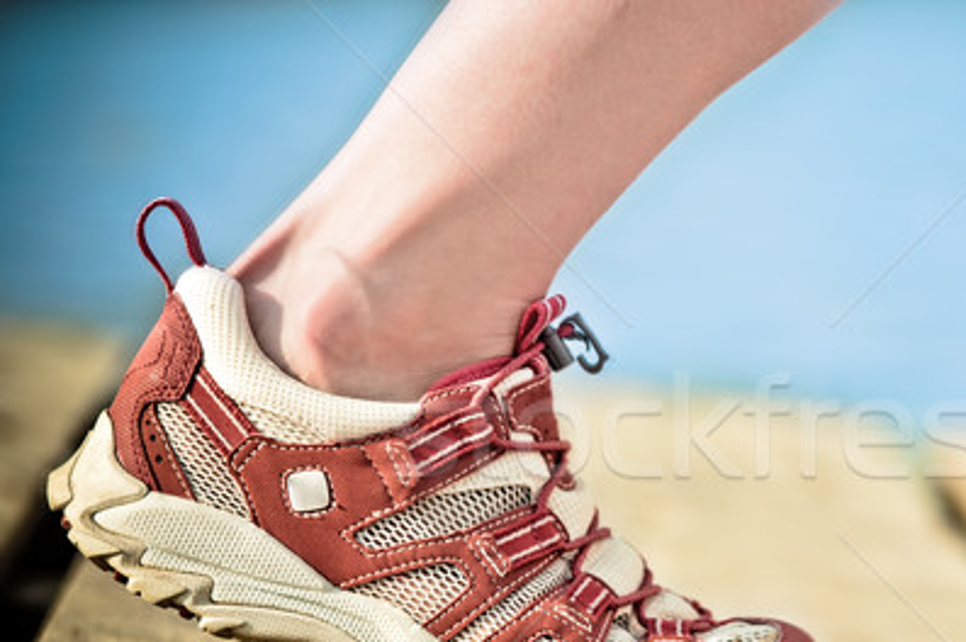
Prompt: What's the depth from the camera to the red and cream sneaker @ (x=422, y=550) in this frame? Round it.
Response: 0.71 m

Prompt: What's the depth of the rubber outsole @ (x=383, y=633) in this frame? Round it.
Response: 0.71 m

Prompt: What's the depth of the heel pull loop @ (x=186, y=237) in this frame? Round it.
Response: 0.70 m

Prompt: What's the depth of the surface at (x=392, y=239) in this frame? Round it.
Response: 0.69 m

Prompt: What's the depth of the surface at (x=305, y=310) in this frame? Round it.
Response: 0.70 m

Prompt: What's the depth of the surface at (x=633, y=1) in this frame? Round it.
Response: 0.68 m

